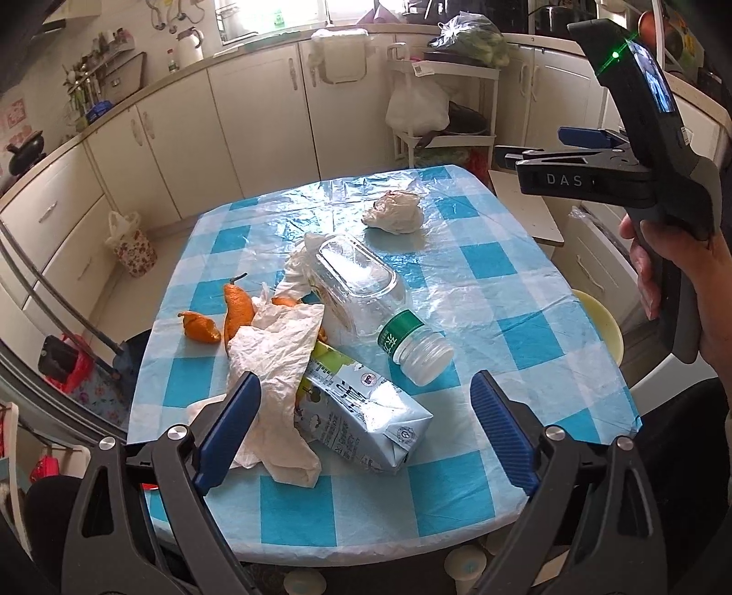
Width of the crumpled wad please. Tell me briefly. 74 mm
How far from the blue-checked table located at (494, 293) is the crumpled wad located at (394, 213)? Tell me briefly. 152 mm or so.
In terms of distance to the camera, which is greater: the blue-checked table or the crumpled wad? Tell me briefly. The crumpled wad is deeper.
What's the distance from my viewpoint to the light-blue drink carton? Tell me briefly. 167 mm or so.
